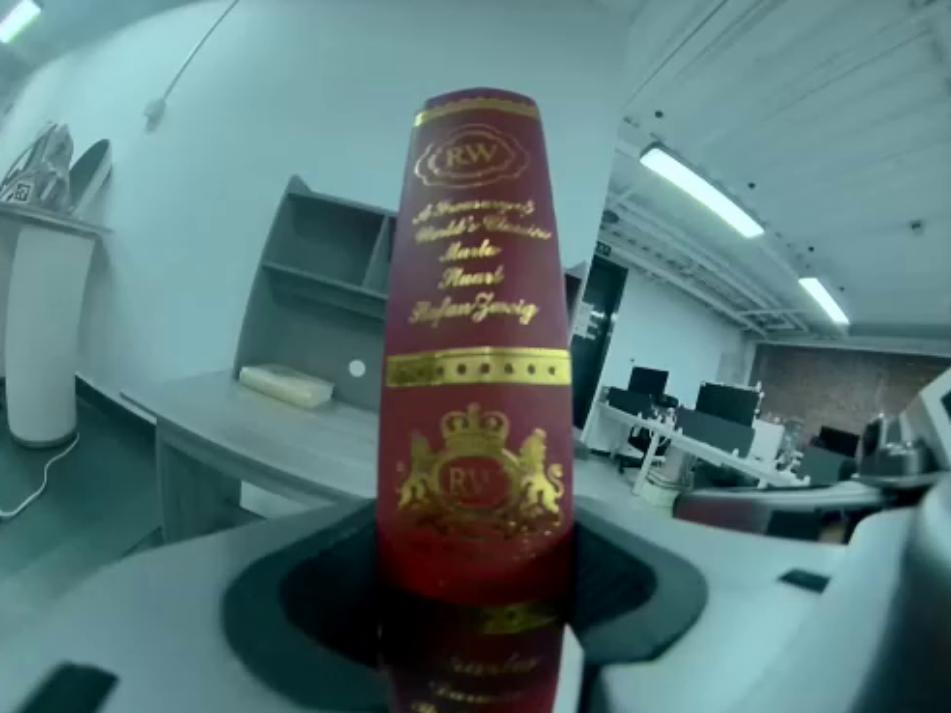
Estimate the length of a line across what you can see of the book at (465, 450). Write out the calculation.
Physical span ~ 5.1 cm
Edges: (379, 450), (571, 450)
Apparent span = 571 - 379 = 192 px
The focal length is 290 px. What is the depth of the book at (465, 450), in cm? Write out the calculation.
Distance from the camera = focal length * physical span / apparent span = 290 * 5.1 / 192 = 7.7 cm
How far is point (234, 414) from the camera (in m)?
0.497
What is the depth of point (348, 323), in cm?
83.3
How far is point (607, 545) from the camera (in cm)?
6.0
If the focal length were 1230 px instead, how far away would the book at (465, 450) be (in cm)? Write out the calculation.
Distance from the camera = focal length * physical span / apparent span = 1230 * 5.1 / 192 = 32.7 cm
